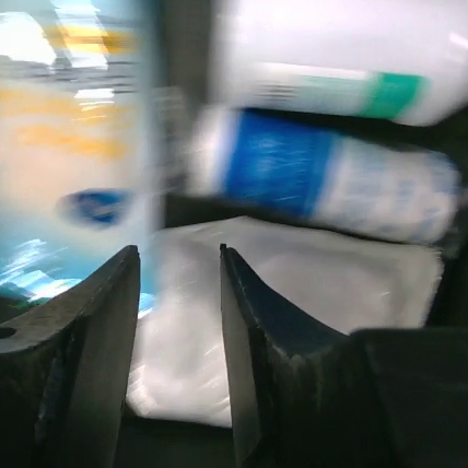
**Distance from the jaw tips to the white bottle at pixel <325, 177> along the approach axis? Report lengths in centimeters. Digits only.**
0.8

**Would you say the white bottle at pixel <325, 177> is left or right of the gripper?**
right

